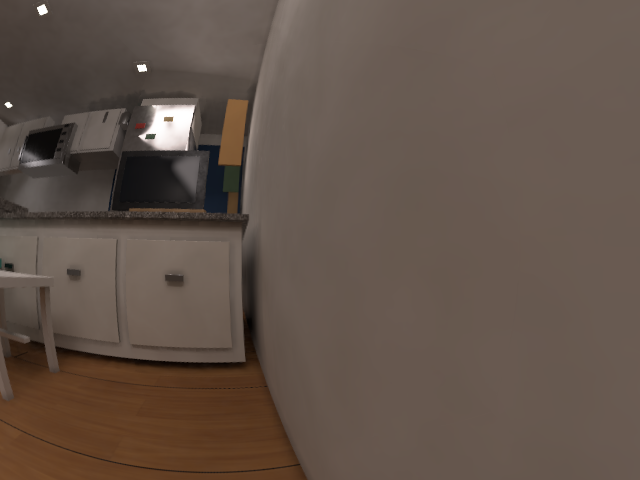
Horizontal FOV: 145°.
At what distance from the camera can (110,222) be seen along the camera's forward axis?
959 millimetres

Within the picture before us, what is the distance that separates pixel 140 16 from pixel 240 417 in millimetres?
3386

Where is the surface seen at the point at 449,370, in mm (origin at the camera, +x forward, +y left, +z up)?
(126, -79, -79)

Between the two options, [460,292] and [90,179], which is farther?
[90,179]

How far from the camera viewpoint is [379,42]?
198 millimetres

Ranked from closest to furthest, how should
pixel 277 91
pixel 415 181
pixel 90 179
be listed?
pixel 415 181, pixel 277 91, pixel 90 179

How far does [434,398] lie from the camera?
133 mm

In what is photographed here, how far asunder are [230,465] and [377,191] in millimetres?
691

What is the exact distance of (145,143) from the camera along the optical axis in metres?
2.542

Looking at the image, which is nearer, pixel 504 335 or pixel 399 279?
pixel 504 335

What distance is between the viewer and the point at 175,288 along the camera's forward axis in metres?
1.033

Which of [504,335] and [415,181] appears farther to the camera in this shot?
[415,181]

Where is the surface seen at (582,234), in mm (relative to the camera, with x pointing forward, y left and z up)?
(61, -104, 2)

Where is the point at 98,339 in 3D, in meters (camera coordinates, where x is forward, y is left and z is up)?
(0.846, 1.097, -0.493)

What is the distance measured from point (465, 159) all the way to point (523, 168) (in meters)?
0.039

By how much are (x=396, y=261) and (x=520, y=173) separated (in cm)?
11.4

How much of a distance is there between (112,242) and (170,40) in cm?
254.2

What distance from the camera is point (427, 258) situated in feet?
0.509

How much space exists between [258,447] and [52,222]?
57.86 inches

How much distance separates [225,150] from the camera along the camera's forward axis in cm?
151.9

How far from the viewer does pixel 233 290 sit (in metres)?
1.140

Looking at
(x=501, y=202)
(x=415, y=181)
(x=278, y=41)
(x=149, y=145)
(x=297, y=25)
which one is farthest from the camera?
(x=149, y=145)

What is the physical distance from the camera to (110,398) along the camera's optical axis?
57.8cm
